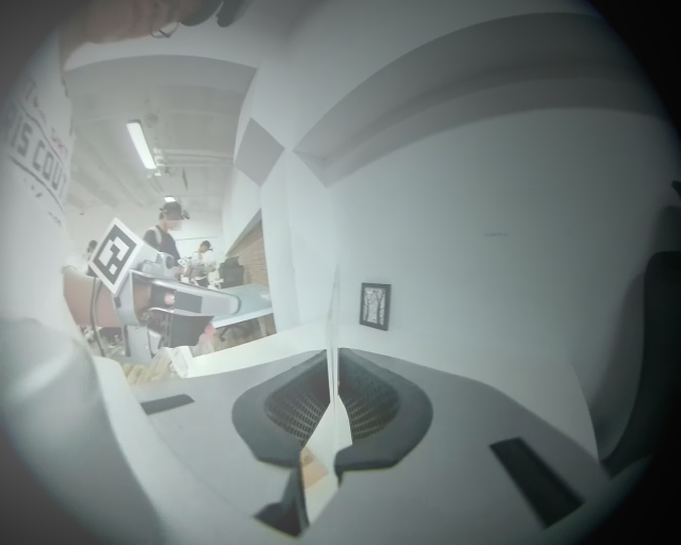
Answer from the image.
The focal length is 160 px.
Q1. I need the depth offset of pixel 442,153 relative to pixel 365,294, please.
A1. About -24.3 cm.

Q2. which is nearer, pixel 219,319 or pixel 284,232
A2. Pixel 284,232.

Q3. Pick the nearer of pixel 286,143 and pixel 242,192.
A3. Pixel 286,143.

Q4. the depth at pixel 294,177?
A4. About 58.3 cm.

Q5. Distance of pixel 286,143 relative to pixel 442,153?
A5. About 58.4 cm.

